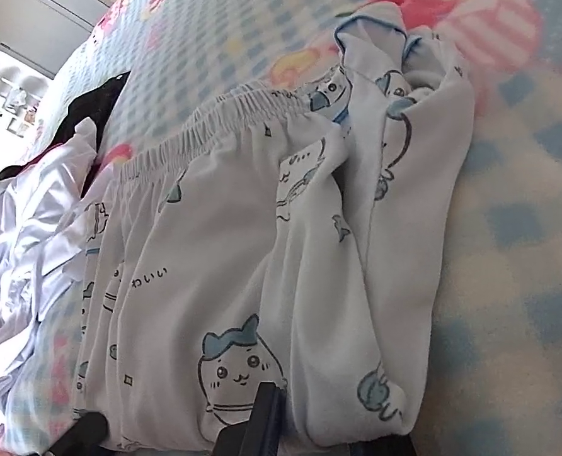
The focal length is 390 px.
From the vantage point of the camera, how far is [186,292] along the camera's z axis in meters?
0.144

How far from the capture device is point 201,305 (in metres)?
0.139

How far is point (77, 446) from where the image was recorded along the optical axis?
0.516ft

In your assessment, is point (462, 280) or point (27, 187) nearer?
point (462, 280)

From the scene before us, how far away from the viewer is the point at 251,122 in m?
0.171

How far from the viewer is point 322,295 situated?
0.098 metres

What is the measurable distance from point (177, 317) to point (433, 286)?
0.301 feet

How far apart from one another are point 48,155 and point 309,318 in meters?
0.470

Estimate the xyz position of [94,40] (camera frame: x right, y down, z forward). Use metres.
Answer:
(-0.570, -0.599, 0.998)

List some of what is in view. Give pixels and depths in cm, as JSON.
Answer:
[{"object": "dark cloth", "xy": [97, 99], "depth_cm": 57.6}, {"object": "folded pants", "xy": [247, 238], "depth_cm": 14.9}]

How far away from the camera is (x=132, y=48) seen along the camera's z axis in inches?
24.87

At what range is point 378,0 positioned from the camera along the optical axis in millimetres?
223

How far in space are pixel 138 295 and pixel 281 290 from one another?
7.3cm

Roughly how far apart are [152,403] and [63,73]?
144.6 centimetres

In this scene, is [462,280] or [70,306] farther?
[70,306]

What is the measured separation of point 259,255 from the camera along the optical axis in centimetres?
14.1

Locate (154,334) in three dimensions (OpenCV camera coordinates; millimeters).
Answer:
(-50, 40, 142)

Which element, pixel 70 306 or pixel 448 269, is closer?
pixel 448 269
